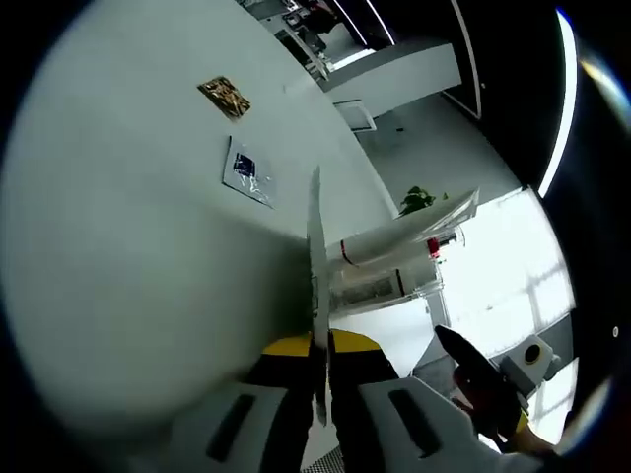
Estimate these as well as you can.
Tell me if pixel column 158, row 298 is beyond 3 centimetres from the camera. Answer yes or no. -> Yes
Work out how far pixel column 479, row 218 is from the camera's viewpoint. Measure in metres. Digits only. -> 2.049
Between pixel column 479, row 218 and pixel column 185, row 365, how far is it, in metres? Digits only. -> 2.876
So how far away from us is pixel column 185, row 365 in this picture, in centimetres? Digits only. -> 7.7
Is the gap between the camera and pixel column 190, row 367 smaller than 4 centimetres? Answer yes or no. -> No
